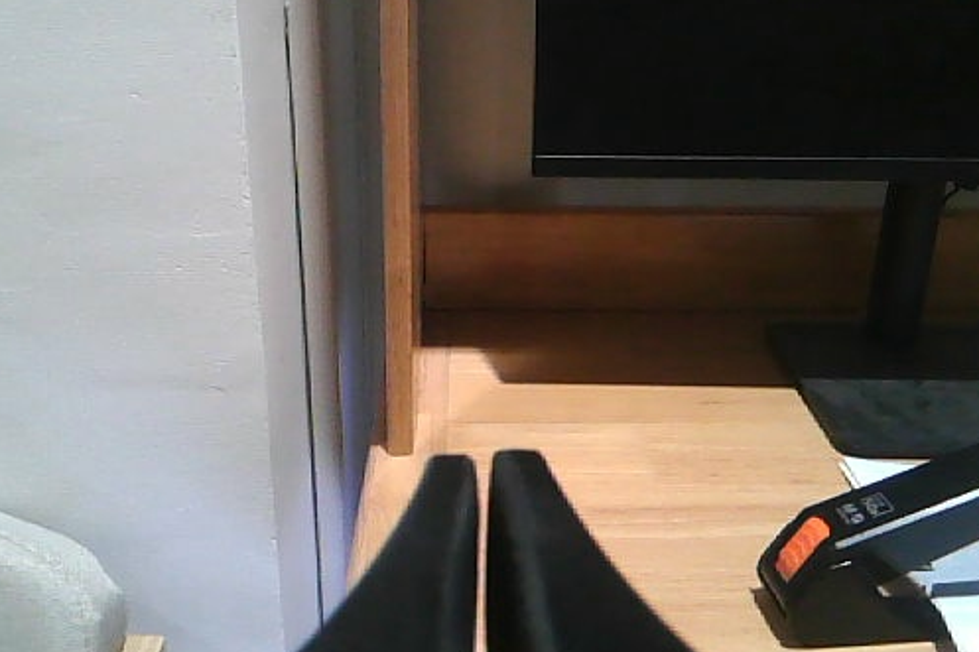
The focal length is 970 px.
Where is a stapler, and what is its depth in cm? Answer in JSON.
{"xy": [970, 521], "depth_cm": 42.1}
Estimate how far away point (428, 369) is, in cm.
67.7
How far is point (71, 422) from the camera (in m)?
0.550
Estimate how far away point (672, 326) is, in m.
0.747
